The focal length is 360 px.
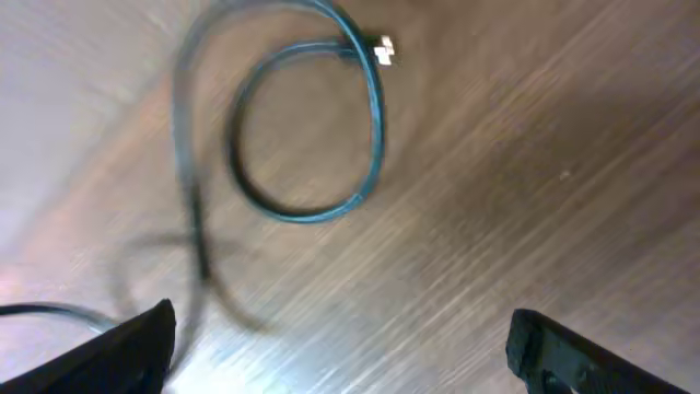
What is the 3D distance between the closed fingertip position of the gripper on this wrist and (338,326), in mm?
65

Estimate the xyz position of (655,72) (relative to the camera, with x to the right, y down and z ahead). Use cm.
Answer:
(11.6, -4.6, 13.2)

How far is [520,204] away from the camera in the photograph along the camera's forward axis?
140 millimetres

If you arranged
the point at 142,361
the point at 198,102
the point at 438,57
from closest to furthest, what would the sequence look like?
the point at 142,361 < the point at 438,57 < the point at 198,102

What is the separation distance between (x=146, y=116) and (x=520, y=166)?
0.22 m

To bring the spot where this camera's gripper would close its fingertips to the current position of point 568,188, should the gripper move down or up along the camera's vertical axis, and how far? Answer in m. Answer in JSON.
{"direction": "up", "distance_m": 0.038}

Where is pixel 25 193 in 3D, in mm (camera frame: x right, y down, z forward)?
(-217, -2, 237)

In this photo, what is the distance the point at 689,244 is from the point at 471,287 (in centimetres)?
7.2

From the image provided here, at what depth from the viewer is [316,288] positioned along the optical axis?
163 mm

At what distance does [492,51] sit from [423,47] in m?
0.03

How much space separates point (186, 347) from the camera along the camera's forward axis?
182mm

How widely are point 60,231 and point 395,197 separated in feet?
0.75

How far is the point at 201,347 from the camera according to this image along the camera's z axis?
0.586 feet

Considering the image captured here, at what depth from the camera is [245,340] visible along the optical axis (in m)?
0.17

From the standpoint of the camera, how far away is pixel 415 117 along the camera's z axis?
16.3 centimetres

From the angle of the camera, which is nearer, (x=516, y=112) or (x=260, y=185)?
(x=516, y=112)

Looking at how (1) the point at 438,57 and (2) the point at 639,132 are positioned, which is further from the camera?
(1) the point at 438,57

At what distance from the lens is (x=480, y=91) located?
0.15 m

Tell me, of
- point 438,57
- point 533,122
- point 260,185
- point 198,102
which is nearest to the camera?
point 533,122

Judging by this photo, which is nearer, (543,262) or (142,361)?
(142,361)

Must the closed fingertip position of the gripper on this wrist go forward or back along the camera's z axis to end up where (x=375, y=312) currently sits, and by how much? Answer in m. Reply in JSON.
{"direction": "forward", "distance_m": 0.056}

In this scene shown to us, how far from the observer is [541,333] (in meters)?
0.08

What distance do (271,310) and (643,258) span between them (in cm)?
15.0

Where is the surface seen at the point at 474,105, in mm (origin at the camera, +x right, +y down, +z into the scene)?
(56, -40, 154)

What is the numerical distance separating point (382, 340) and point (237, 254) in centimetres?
8.5

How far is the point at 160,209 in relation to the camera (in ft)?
0.68

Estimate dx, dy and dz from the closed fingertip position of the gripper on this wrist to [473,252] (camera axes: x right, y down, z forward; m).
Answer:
(0.051, -0.012, 0.048)
